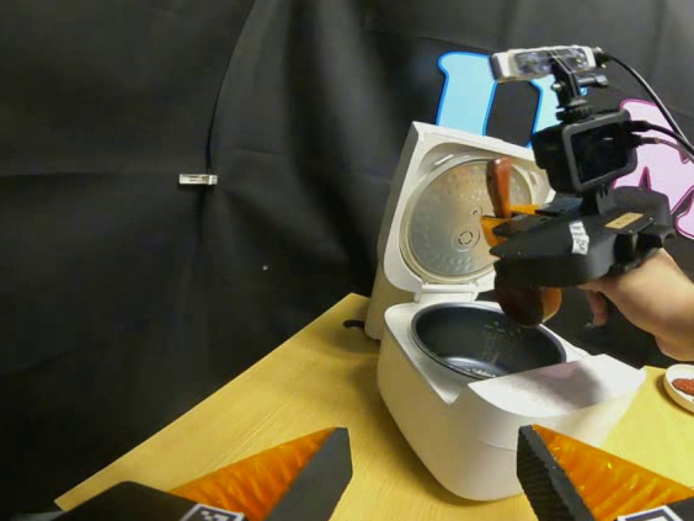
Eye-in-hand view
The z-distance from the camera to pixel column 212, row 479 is 0.11 meters.
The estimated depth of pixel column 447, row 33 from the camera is 0.73 meters.
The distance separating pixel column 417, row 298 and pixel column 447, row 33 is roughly 0.67 meters.
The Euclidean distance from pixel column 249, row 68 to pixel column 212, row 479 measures 0.97 meters.
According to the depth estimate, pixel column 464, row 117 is 0.77 meters from the camera.
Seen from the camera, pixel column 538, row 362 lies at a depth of 0.48 meters.
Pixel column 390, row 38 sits 0.77 meters from the camera.
